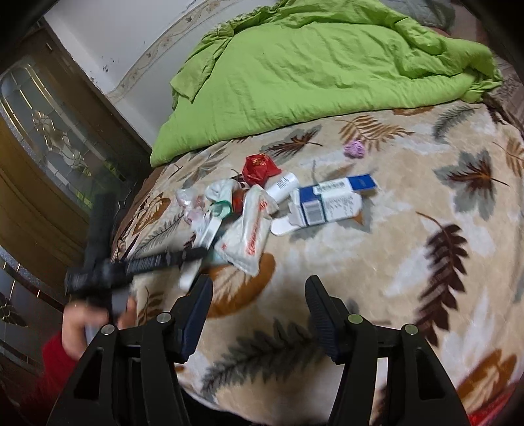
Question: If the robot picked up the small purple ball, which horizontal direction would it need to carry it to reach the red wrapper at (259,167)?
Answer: left

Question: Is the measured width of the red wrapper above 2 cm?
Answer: Yes

